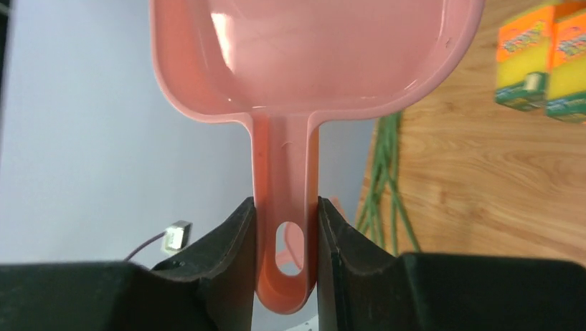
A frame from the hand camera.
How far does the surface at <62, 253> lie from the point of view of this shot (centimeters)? 78.6 centimeters
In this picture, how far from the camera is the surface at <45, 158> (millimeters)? 742 millimeters
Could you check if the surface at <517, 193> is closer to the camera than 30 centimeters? No
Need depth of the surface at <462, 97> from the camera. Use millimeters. 597 millimeters
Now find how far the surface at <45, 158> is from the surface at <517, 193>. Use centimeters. 99.1 centimeters
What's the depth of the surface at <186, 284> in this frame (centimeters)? 4.6 centimeters
